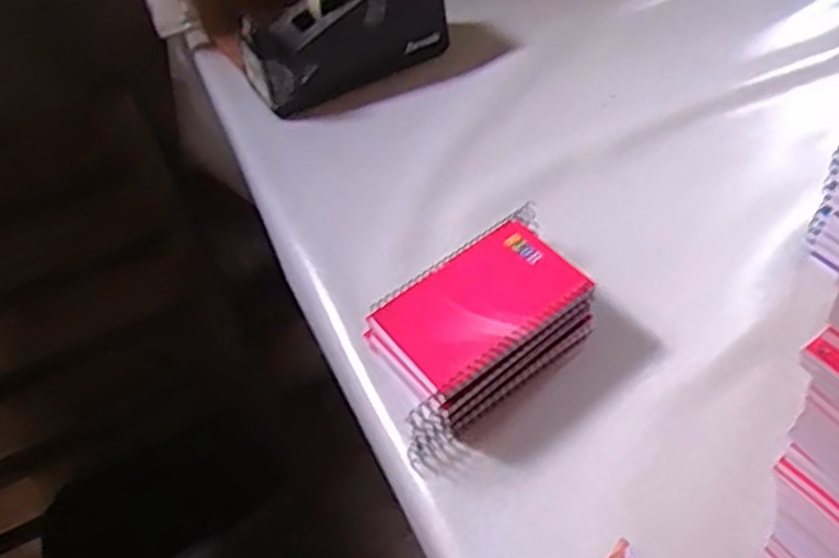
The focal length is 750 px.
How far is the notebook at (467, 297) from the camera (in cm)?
51.1
